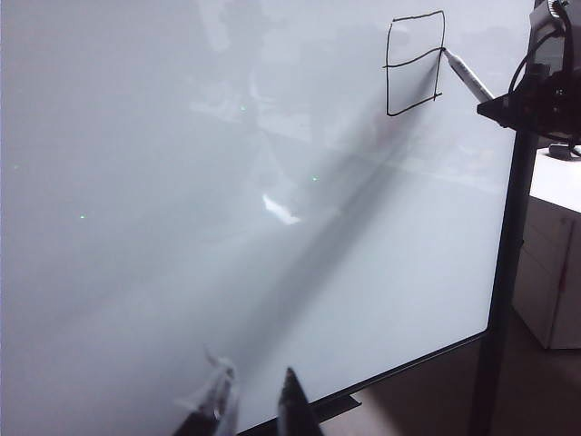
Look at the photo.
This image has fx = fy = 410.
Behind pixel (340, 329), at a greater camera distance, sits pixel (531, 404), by 80 centimetres.
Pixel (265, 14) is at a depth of 42 centimetres.
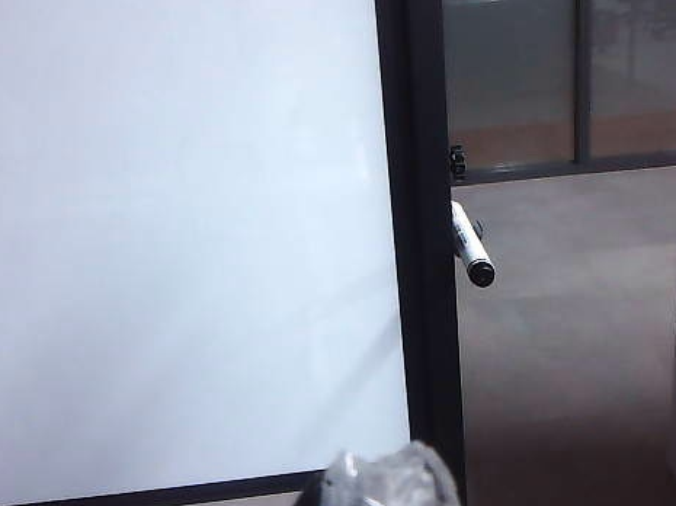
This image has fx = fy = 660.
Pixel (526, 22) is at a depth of 271 centimetres.
